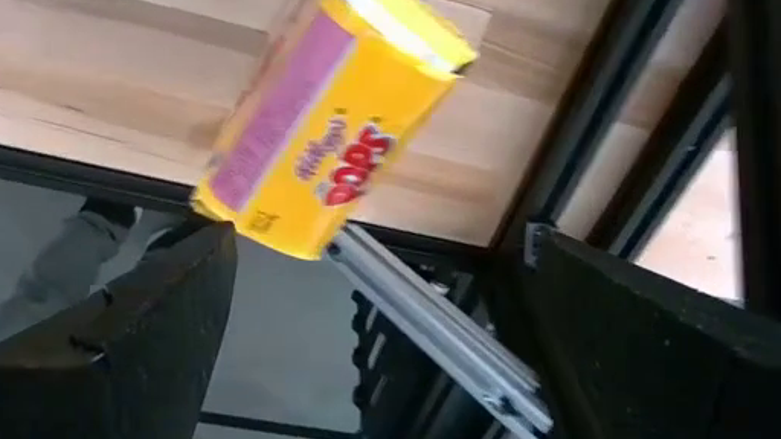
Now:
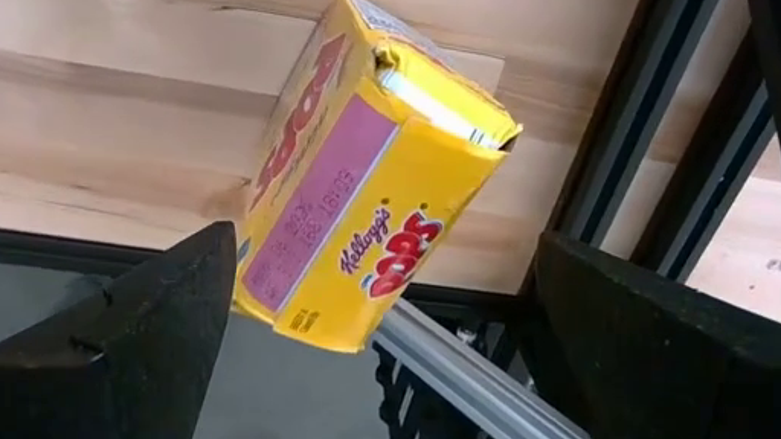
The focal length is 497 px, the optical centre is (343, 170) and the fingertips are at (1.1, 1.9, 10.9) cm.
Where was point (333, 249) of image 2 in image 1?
[290, 154]
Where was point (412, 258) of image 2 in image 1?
[365, 171]
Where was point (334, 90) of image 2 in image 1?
[306, 11]
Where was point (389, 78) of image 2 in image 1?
out of view
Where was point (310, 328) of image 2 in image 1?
[268, 230]
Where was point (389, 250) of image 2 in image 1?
[343, 160]
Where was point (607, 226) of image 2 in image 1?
[577, 184]
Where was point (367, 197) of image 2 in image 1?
[324, 106]
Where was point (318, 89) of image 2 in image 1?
[295, 15]
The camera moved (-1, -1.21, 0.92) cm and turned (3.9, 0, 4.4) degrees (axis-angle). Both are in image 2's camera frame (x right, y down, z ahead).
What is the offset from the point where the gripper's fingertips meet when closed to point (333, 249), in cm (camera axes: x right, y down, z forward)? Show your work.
In image 1: (290, 154)
Lens distortion: small
With the camera's turn undone = (290, 154) rotated by (-3.9, 0, -4.4) degrees = (290, 192)
Parallax in y = 192 - 249 = -57 px
Pixels from centre = 192 - 170 = 22 px
Depth = (focal length * move down - pixels from centre * move ahead) / parallax = (497 * (-1.21) - 22 * 0.92) / (-57) = (-601.37 - 20.24) / (-57) = -621.61 / (-57) = 10.9 cm
Right of the camera = (x - centre x) * depth / focal length = (333 - 343) * 10.9 / 497 = -0.2 cm
Down from the camera = (y - centre y) * depth / focal length = (249 - 170) * 10.9 / 497 = 1.7 cm
Offset = (right, down, depth) - fingertips = (-0.2, 1.7, 10.9) - (1.1, 1.9, 10.9) = (-1.3, -0.2, 0.0) cm
Between the fingers? yes
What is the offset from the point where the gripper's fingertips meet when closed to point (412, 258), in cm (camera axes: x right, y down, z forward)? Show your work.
In image 1: (365, 171)
Lens distortion: small
With the camera's turn undone = (365, 171) rotated by (-3.9, 0, -4.4) degrees = (366, 203)
Parallax in y = 203 - 258 = -55 px
Pixels from centre = 203 - 170 = 33 px
Depth = (focal length * move down - pixels from centre * move ahead) / parallax = (497 * (-1.21) - 33 * 0.92) / (-55) = (-601.37 - 30.36) / (-55) = -631.73 / (-55) = 11.5 cm
Right of the camera = (x - centre x) * depth / focal length = (412 - 343) * 11.5 / 497 = 1.6 cm
Down from the camera = (y - centre y) * depth / focal length = (258 - 170) * 11.5 / 497 = 2.0 cm
Offset = (right, down, depth) - fingertips = (1.6, 2.0, 11.5) - (1.1, 1.9, 10.9) = (0.5, 0.1, 0.6) cm
Between the fingers? yes
